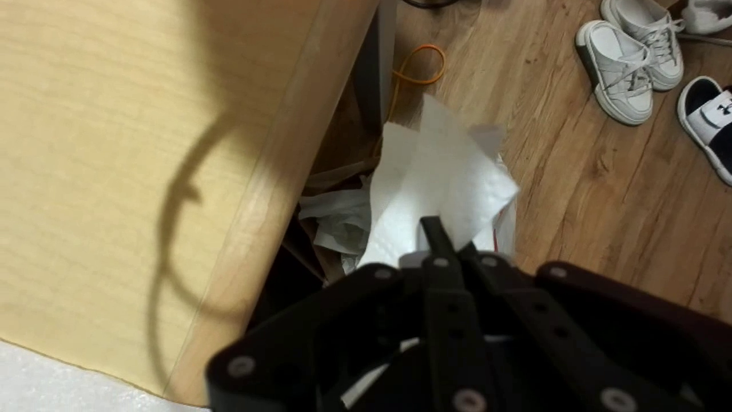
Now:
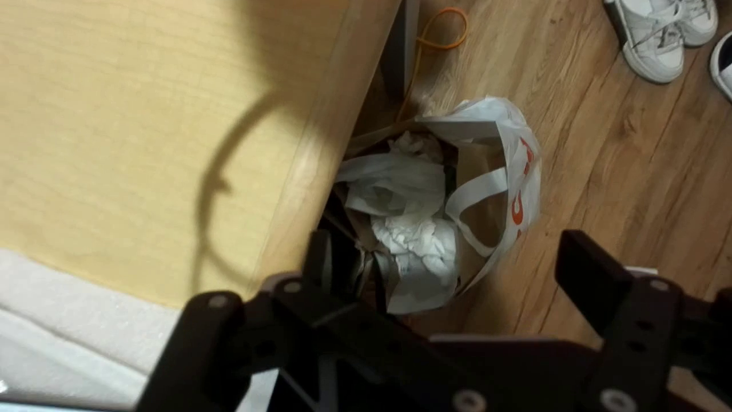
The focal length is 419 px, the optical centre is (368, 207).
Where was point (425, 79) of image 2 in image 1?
[402, 113]
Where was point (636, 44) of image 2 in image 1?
[607, 87]
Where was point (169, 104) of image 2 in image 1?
[103, 136]
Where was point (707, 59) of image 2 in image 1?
[675, 103]
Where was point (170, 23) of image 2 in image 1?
[108, 48]
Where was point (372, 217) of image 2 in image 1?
[342, 255]
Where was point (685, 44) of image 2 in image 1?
[653, 89]
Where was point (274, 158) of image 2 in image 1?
[220, 200]
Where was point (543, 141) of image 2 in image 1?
[518, 178]
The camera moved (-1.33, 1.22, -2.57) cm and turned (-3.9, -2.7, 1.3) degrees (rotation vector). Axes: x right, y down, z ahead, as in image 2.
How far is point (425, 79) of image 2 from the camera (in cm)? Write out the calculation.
Match in image 1: (402, 113)
Lens distortion: small
Without the rotation = (402, 113) rotated by (3.9, 2.7, -1.3) degrees = (420, 81)
Shift in x = 420 - 425 = -5 px, too small to triangulate
Depth ≈ 101.4 cm
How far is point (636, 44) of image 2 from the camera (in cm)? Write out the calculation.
Match in image 1: (607, 87)
Lens distortion: small
Without the rotation = (607, 87) rotated by (3.9, 2.7, -1.3) degrees = (637, 45)
Shift in x = 637 - 636 = 1 px, too small to triangulate
Depth ≈ 93.4 cm
